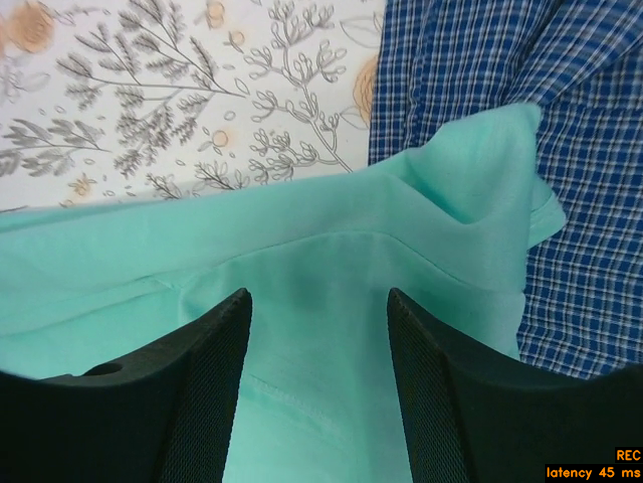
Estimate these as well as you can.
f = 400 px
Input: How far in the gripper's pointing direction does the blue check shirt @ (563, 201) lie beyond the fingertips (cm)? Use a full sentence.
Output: Ignoring sideways offset, the blue check shirt @ (563, 201) is ahead of the fingertips along the gripper's axis by 4.6 cm.
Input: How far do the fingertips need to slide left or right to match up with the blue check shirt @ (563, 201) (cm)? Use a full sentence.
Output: The lateral offset of the blue check shirt @ (563, 201) from the gripper fingertips is 10.9 cm right.
